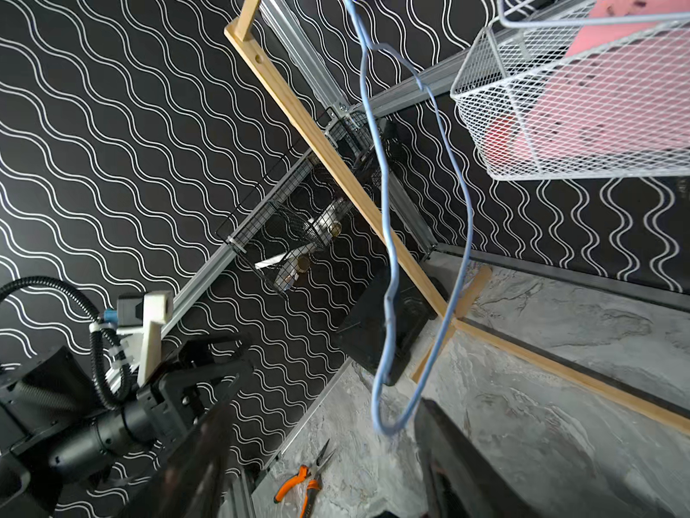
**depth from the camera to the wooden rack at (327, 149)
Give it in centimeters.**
42.1 cm

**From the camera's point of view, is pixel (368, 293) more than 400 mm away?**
yep

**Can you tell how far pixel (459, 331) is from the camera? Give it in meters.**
0.593 m

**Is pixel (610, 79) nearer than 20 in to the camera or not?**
yep

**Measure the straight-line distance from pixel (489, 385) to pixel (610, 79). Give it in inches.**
16.6 in

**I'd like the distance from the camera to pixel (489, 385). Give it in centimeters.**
49.8 cm

